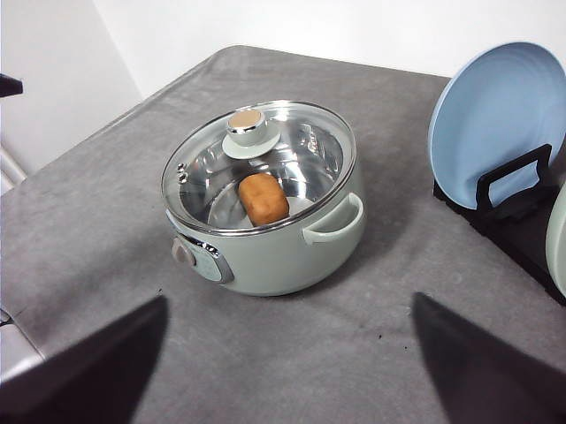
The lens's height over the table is 423mm.
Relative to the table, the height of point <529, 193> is 21mm.
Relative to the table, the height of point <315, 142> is 101mm.
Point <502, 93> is 127mm above the table.
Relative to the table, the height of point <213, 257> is 100mm.
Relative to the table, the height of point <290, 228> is 125mm.
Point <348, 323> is 0mm above the table.
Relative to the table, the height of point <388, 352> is 0mm.
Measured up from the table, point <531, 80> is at 131mm.
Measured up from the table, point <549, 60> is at 156mm.
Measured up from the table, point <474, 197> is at 35mm.
